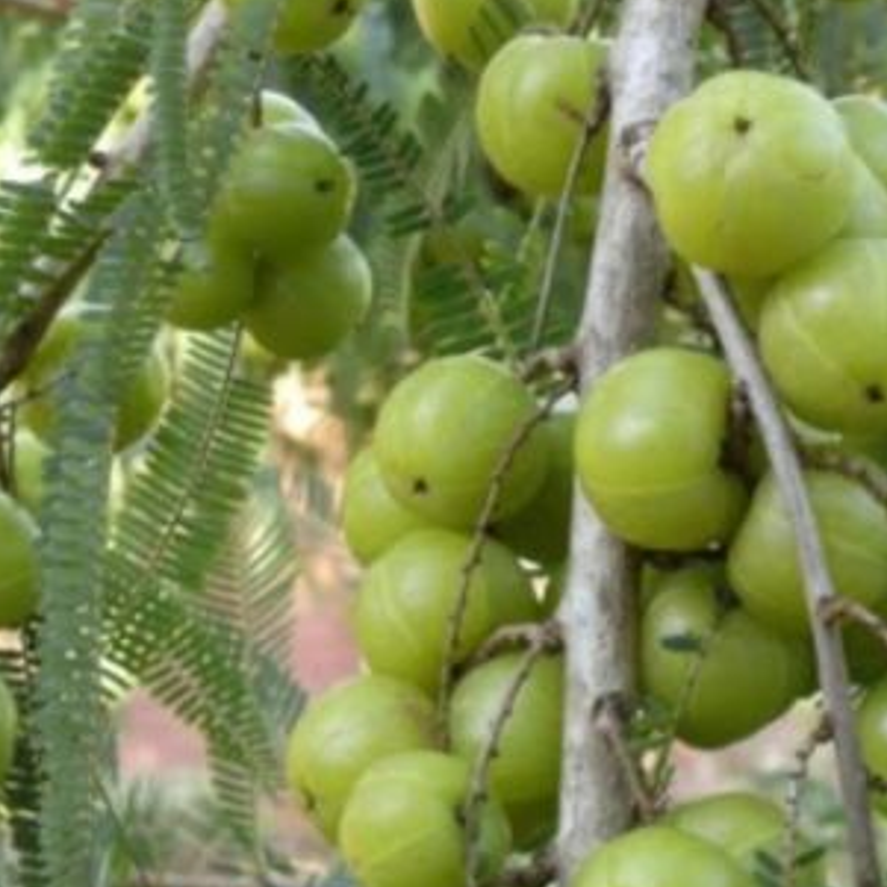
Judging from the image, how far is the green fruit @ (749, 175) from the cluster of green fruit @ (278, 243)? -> Estimated: 134 mm.
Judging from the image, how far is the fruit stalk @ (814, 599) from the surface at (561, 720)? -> Estimated: 58 mm.
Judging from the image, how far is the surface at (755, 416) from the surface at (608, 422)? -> Estimated: 24 mm.
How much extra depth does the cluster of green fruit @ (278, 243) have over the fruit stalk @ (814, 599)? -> Roughly 118 mm farther from the camera.
